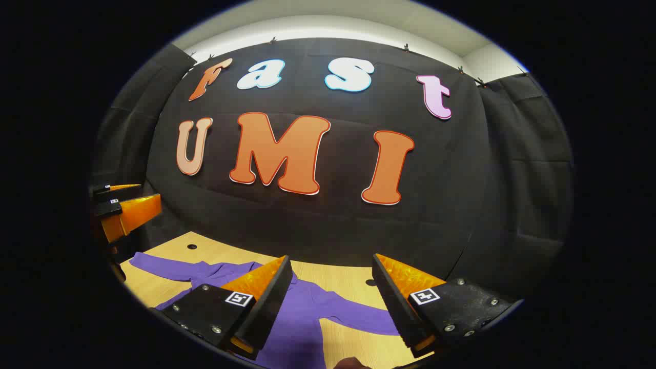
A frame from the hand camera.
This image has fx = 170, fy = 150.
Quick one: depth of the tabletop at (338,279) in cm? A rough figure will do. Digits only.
55
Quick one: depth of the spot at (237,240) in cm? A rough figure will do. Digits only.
63
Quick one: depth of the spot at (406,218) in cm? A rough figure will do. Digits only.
58
